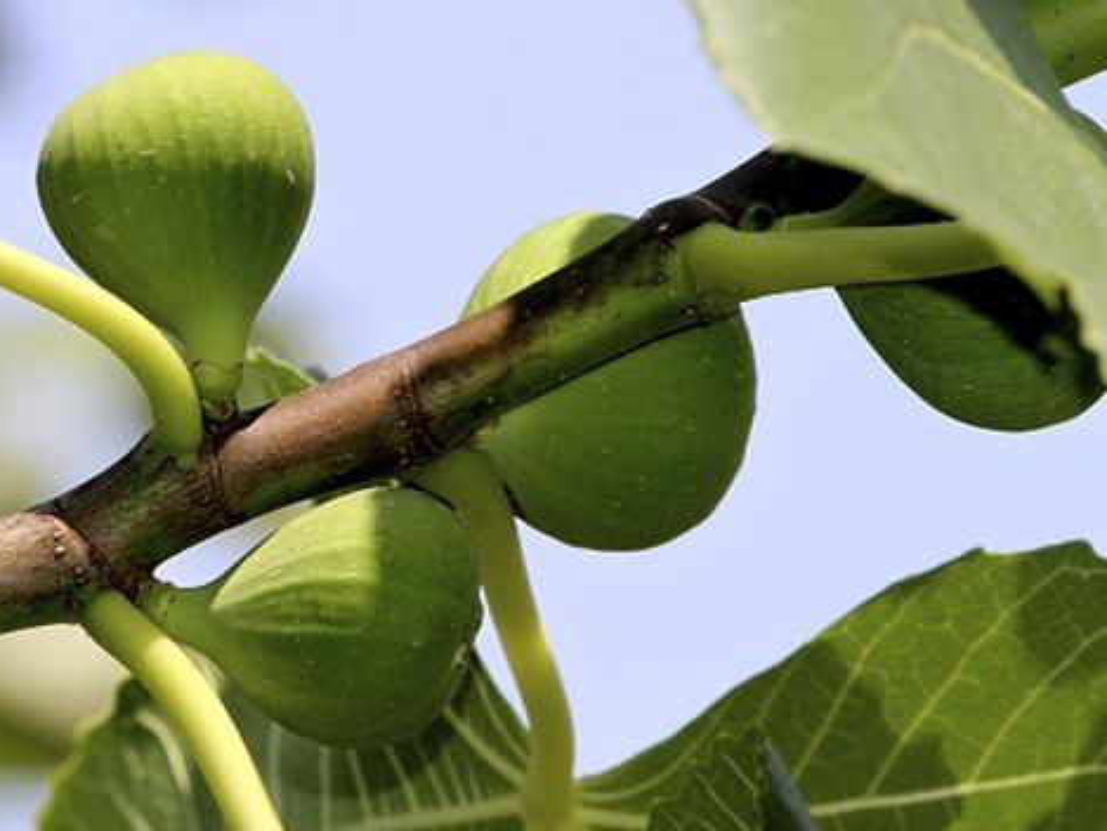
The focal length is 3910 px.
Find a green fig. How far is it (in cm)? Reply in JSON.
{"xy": [182, 197], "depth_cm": 50.1}
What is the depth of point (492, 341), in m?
0.477
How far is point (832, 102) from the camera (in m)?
0.362
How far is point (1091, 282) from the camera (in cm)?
37.6
